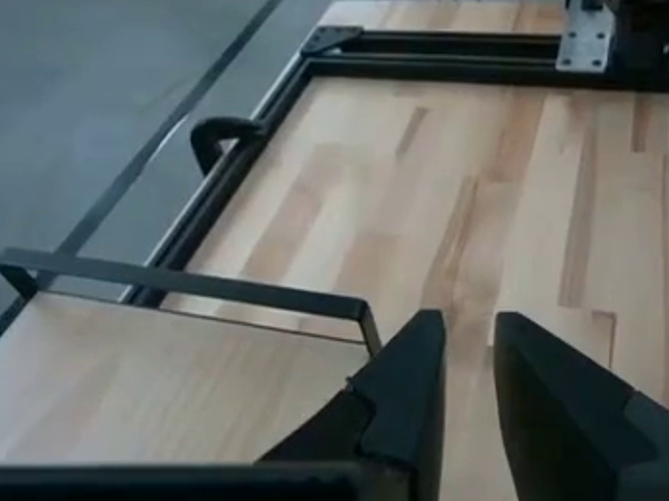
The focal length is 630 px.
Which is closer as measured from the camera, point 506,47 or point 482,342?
point 482,342

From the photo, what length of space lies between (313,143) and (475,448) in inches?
14.52

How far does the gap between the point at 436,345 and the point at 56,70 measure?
11.162 ft

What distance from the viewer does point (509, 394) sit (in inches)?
3.58

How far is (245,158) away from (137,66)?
254.4cm

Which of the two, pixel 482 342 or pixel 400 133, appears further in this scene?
pixel 400 133

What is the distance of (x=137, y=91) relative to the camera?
278.0 cm

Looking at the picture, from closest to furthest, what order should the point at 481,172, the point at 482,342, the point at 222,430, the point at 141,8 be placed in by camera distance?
the point at 222,430 → the point at 482,342 → the point at 481,172 → the point at 141,8

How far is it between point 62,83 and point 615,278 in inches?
118.28

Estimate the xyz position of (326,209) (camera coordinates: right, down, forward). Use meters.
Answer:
(-0.005, -0.039, 0.581)

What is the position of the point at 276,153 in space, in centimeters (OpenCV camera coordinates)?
(-5.8, -10.1, 65.8)

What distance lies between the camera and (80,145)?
101.47 inches

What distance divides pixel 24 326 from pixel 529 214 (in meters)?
0.374

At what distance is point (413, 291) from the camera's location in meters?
0.491

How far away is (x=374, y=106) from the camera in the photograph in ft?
2.224

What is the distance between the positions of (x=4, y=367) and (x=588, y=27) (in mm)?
596

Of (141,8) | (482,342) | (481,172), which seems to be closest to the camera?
(482,342)

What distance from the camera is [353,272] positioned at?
20.49 inches

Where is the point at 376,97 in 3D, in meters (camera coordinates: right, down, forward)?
(0.049, -0.171, 0.689)

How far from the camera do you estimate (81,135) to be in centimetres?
262.3

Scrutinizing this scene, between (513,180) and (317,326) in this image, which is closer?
(317,326)

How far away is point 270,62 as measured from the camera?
106.69 inches

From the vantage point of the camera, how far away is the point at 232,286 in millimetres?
293
